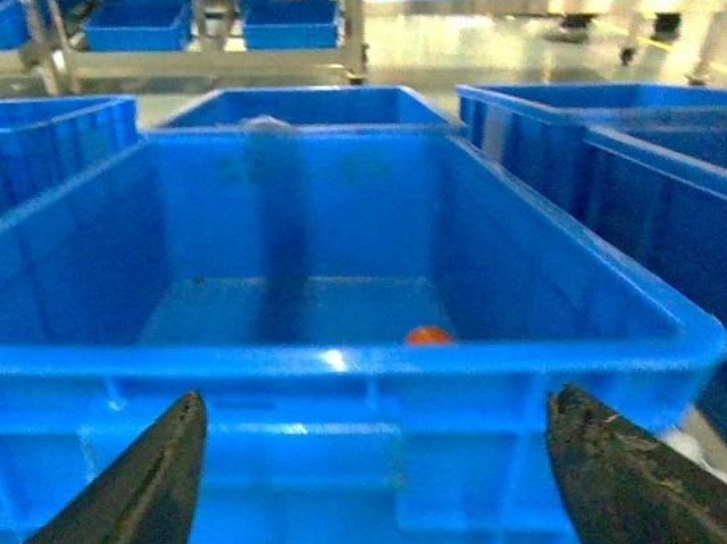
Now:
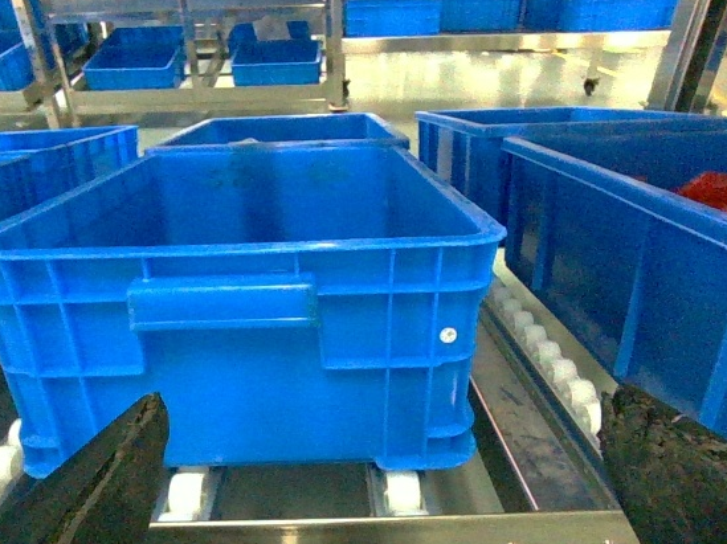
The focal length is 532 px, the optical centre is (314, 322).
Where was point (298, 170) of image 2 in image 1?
[328, 162]
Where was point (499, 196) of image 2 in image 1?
[574, 199]
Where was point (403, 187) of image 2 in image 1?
[465, 192]
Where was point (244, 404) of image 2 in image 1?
out of view
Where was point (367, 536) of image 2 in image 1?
out of view
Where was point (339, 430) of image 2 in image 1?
out of view
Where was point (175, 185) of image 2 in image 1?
[176, 179]
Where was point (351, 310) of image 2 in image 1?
[453, 451]
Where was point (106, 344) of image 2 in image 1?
[56, 487]
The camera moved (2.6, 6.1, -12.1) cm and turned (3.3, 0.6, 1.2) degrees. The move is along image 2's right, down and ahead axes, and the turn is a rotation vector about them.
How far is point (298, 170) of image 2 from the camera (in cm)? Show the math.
In image 1: (328, 162)
Lens distortion: small
Corrected for the turn = (328, 162) rotated by (-3.3, -0.6, -1.2) degrees = (319, 195)
Shift in y = 195 - 170 = 25 px
Pixels from centre = 195 - 322 = -127 px
Depth = (focal length × move down - pixels from centre × move ahead) / shift = (532 × 6.1 - (-127) × (-12.1)) / 25 = (3245.2 - 1536.7) / 25 = 1708.5 / 25 = 68.3 cm
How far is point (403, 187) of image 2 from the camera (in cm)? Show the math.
In image 1: (465, 192)
Lens distortion: small
Corrected for the turn = (465, 192) rotated by (-3.3, -0.6, -1.2) degrees = (455, 221)
Shift in x = 455 - 403 = 52 px
Pixels from centre = 455 - 314 = 141 px
Depth = (focal length × move right - pixels from centre × move ahead) / shift = (532 × 2.6 - 141 × (-12.1)) / 52 = (1383.2 - (-1706.1)) / 52 = 3089.3 / 52 = 59.4 cm
